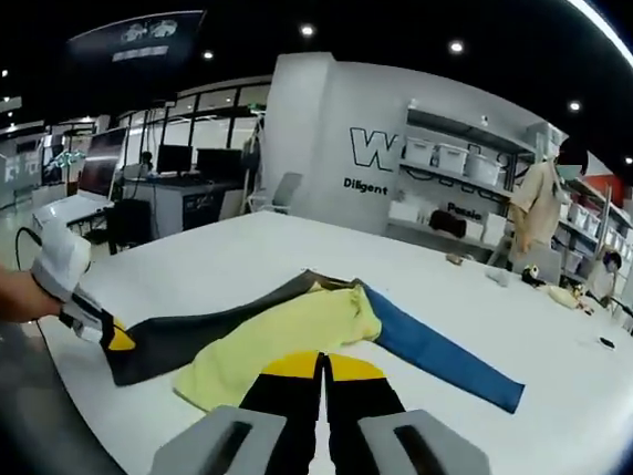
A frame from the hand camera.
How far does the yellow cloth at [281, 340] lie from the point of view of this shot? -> Maybe 32.6 centimeters.
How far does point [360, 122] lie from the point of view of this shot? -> Maybe 249.8 centimeters.
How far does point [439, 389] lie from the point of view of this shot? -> Maybe 26.3 centimeters.
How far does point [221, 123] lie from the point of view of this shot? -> Maybe 350.8 centimeters.
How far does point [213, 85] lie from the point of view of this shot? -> Maybe 338.5 centimeters.
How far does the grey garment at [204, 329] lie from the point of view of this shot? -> Maybe 32.3 centimeters.
